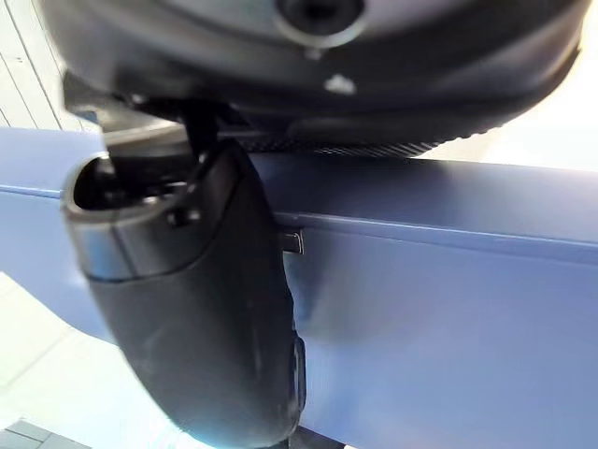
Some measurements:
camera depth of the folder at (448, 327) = 8 cm
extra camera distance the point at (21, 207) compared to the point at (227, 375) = 6 cm
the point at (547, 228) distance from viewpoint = 6 cm
